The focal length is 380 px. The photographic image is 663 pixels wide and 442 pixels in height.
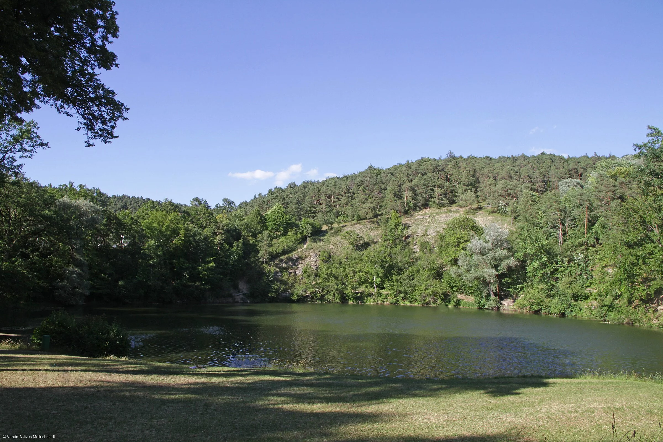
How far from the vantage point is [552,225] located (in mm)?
60781

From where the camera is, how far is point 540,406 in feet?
31.6

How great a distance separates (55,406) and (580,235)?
2516 inches

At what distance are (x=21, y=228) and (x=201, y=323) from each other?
1699cm

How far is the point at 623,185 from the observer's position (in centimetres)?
5278

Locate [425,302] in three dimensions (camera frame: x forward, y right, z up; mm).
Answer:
(62531, 15624, -13559)

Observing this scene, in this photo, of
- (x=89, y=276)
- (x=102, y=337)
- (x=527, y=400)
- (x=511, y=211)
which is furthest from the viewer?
(x=511, y=211)

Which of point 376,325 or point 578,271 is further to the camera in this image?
point 578,271

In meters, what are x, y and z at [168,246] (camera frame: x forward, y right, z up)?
(61.62, -26.66, -4.23)

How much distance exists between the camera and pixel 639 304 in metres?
38.4

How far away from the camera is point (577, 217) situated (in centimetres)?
5809

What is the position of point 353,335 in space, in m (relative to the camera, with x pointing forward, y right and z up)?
(30.81, 1.77, -9.35)

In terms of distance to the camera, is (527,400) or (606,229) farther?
(606,229)

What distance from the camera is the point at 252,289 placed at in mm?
70062

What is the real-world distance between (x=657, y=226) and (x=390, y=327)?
90.0 ft

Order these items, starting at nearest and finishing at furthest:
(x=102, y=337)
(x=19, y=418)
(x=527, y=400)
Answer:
(x=19, y=418), (x=527, y=400), (x=102, y=337)

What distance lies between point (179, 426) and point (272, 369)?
370 inches

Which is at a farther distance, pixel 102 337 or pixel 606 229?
pixel 606 229

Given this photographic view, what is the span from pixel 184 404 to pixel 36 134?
1032 inches

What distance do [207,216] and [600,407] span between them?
75285mm

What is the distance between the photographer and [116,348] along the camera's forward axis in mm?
18125

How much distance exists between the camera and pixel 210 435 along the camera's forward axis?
6.69 metres

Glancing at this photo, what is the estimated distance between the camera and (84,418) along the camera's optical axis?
23.1 feet
